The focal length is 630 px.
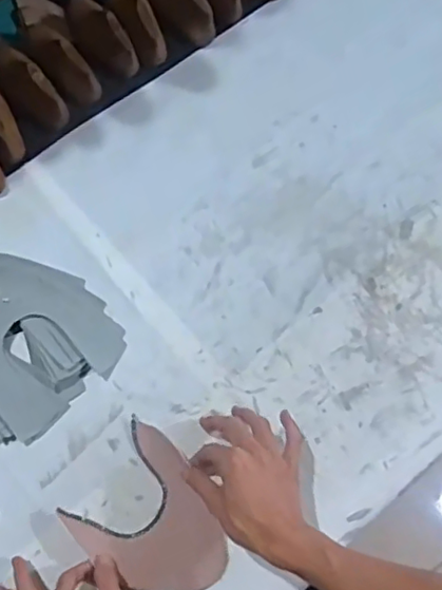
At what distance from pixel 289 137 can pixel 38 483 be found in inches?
20.55

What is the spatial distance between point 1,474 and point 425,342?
19.68 inches

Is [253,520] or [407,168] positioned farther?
[407,168]

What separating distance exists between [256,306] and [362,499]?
24.3 cm

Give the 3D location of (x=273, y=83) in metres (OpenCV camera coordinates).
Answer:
(0.067, -0.276, 0.871)

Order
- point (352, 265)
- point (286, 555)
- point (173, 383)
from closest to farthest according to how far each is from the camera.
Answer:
point (286, 555), point (173, 383), point (352, 265)

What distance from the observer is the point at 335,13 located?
915 millimetres

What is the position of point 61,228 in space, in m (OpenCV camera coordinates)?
(-0.193, -0.080, 0.758)

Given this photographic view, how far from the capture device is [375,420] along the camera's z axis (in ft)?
2.312

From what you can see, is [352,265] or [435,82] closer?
[352,265]

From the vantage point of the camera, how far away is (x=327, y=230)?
2.574 feet

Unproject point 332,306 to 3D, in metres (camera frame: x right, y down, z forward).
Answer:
(0.130, 0.015, 0.754)

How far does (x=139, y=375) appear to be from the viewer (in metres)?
0.696

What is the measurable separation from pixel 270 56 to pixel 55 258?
40.2 cm

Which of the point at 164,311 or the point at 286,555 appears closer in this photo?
the point at 286,555

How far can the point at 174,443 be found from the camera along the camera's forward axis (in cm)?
67.1

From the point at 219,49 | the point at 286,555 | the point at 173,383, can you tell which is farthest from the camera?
the point at 219,49

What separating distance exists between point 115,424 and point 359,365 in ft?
0.935

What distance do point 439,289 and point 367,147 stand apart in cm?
21.4

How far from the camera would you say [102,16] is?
0.816 m

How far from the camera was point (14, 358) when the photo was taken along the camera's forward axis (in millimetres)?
656

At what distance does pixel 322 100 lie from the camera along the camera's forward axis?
881mm

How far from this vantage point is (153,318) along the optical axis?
72.3cm
